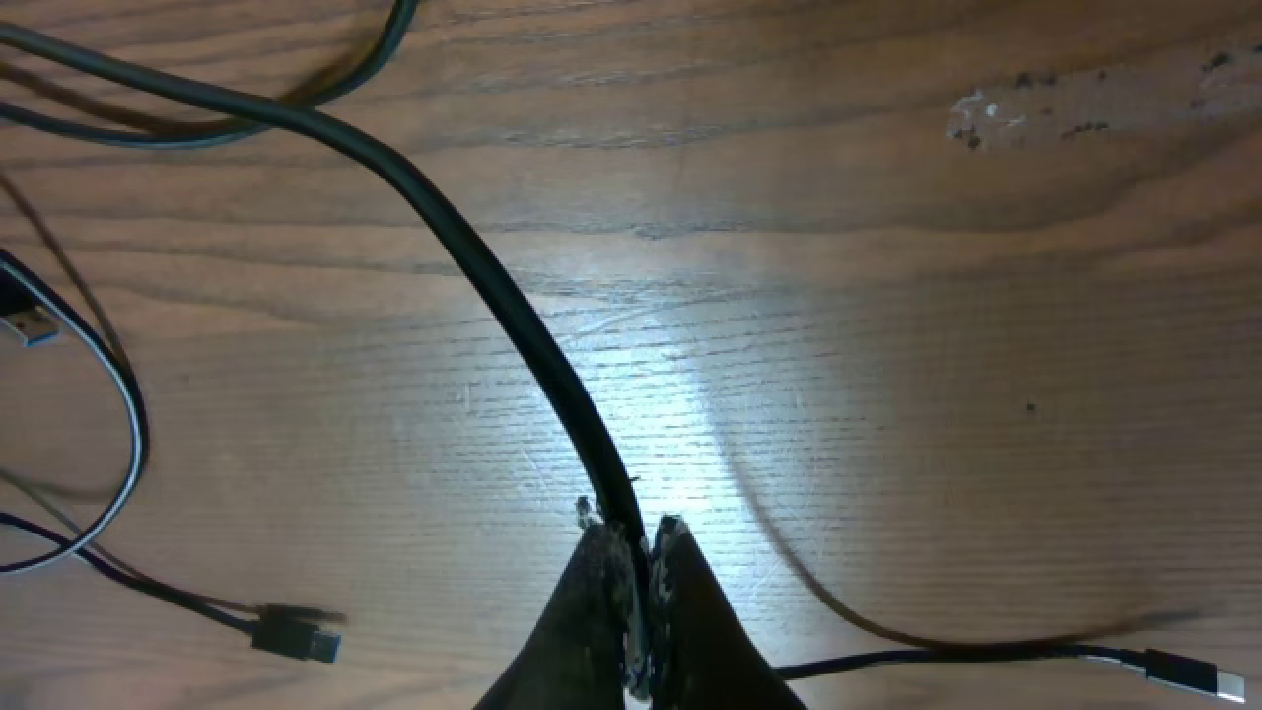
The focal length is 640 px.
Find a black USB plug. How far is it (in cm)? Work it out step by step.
Pixel: (290, 638)
Edges: (291, 657), (303, 610)
Size in the image = √((303 - 291)² + (657 - 610)²) = 49 px
Physical size ≈ 2.2 cm
Distance = focal length × physical size / size in the image = 640 × 2.2 / 49 = 28.7 cm
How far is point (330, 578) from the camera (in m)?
0.276
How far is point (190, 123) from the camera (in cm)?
19.2
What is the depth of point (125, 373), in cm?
23.9
